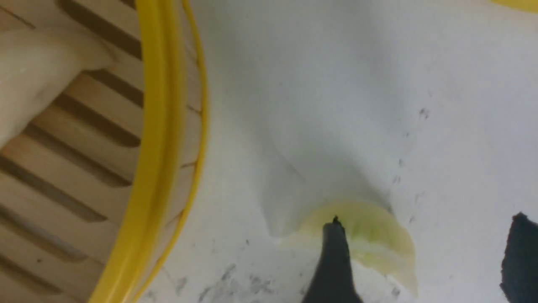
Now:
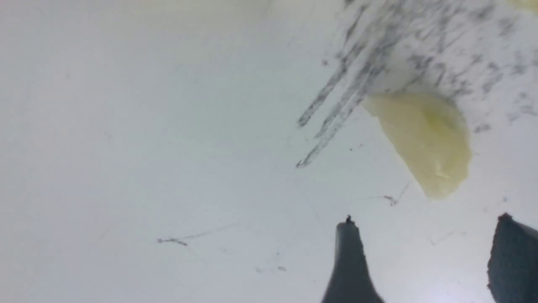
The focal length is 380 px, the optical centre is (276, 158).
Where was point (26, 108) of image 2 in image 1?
out of view
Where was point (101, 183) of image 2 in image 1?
out of view
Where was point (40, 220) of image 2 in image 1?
out of view
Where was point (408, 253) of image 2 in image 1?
out of view
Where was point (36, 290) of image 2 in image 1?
out of view
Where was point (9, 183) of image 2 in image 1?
out of view
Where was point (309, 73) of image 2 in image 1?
out of view
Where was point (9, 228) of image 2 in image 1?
out of view
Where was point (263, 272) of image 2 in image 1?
out of view
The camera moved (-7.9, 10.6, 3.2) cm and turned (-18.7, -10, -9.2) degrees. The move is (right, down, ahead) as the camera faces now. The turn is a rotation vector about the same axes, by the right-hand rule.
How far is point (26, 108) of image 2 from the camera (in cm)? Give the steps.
In image 1: out of view, so can't triangulate
Depth ~ 21.0 cm
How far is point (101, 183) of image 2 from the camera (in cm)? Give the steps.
In image 1: out of view, so can't triangulate
Depth ~ 21.5 cm
